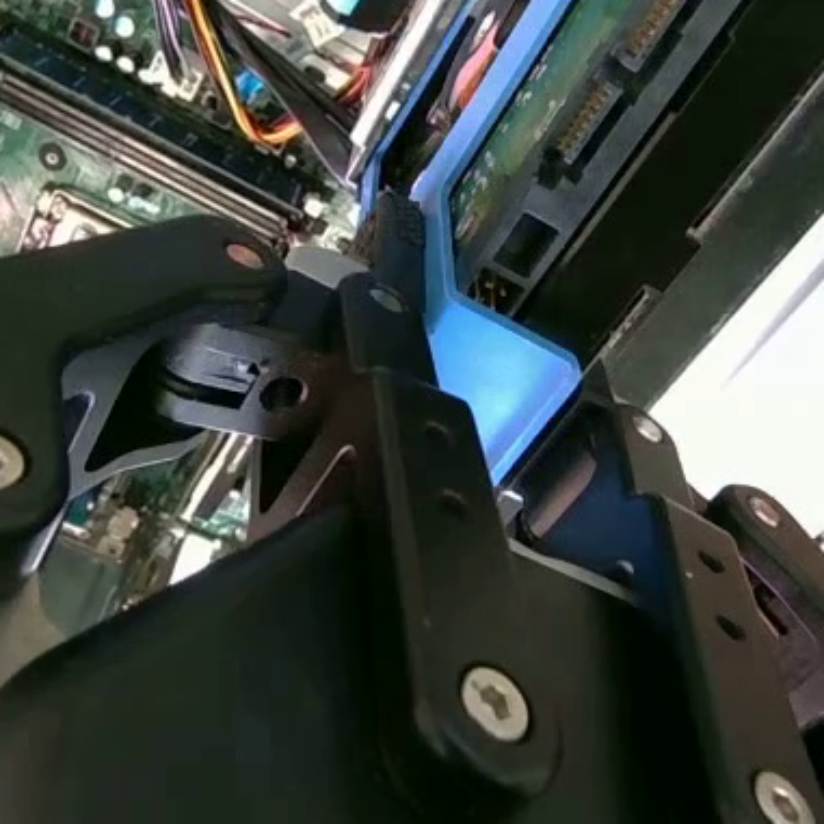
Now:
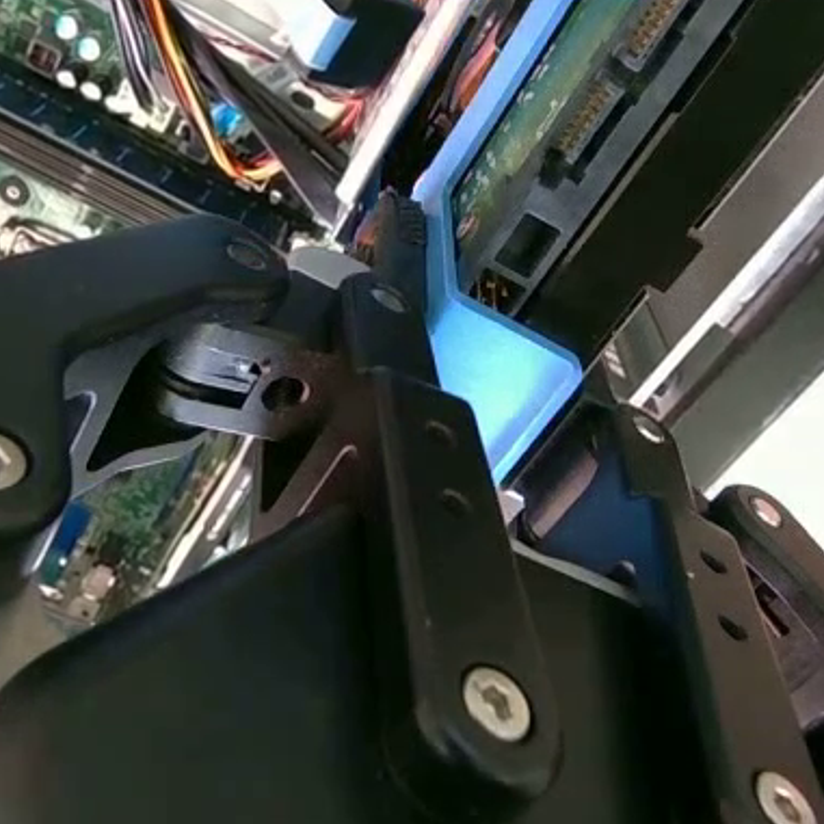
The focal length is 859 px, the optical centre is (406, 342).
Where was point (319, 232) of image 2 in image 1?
[330, 194]
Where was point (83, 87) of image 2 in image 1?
[119, 61]
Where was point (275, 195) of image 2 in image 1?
[290, 159]
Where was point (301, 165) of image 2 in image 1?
[318, 125]
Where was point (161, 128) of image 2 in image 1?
[188, 97]
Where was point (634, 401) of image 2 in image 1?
hidden
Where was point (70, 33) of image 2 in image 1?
[107, 12]
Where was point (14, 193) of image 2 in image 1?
[52, 159]
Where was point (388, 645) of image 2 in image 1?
on the gripper
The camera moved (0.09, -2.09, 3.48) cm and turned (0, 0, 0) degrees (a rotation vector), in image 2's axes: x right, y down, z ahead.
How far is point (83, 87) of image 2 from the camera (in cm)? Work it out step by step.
Same point in image 1: (119, 61)
Lens distortion: small
Without the rotation = (119, 61) rotated by (0, 0, 0) degrees = (119, 61)
Disparity in x = 119 − 83 = 36 px
Pixels from centre = 119 − 406 = -287 px
Depth = (focal length × move right − pixels from centre × move ahead) / disparity = (859 × 0.09 − (-287) × 3.48) / 36 = (77.31 − (-998.76)) / 36 = 1076.07 / 36 = 29.9 cm
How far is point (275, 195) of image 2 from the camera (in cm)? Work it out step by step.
Same point in image 1: (290, 159)
Lens distortion: small
Without the rotation = (290, 159) rotated by (0, 0, 0) degrees = (290, 159)
Disparity in y = 159 − 195 = -36 px
Pixels from centre = 159 − 342 = -183 px
Depth = (focal length × move down − pixels from centre × move ahead) / disparity = (859 × (-2.09) − (-183) × 3.48) / (-36) = (-1795.31 − (-636.84)) / (-36) = -1158.47 / (-36) = 32.2 cm
